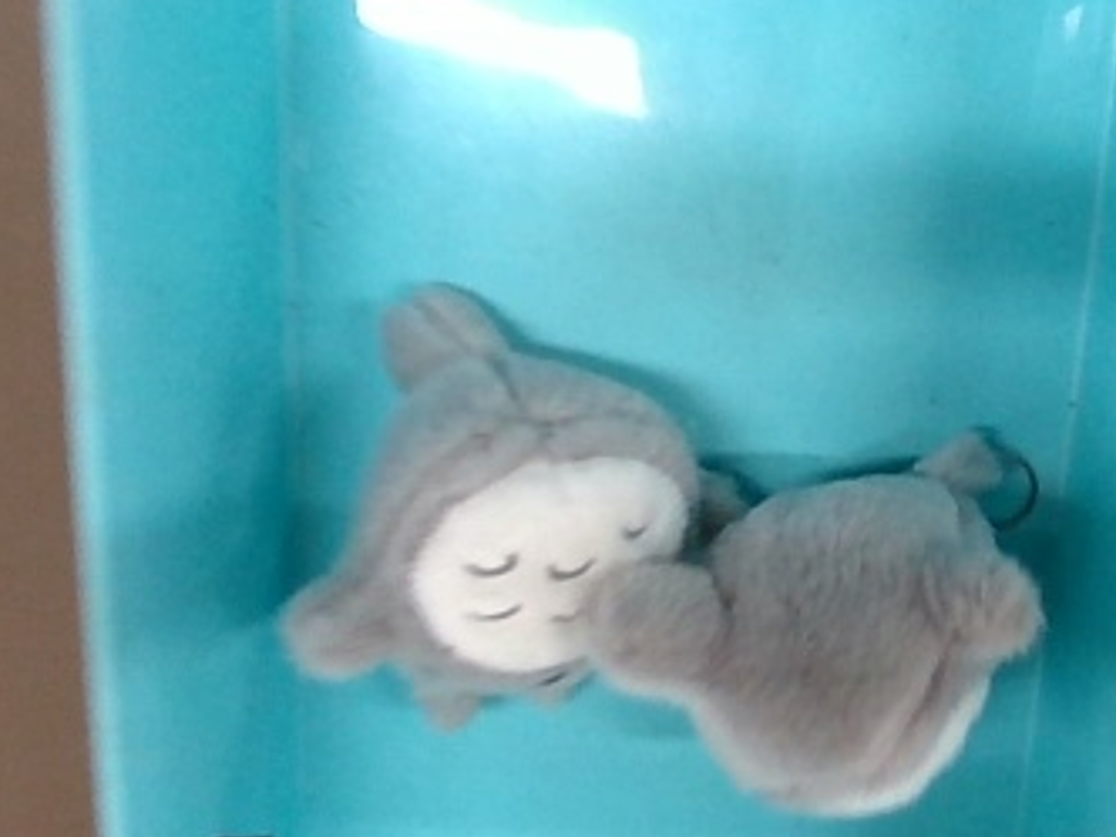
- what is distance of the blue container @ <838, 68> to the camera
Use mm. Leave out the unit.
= 344
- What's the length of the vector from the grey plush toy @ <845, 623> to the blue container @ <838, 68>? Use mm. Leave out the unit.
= 147
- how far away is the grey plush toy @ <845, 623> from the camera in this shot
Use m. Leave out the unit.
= 0.299
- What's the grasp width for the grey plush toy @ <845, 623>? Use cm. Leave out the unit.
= 8.6
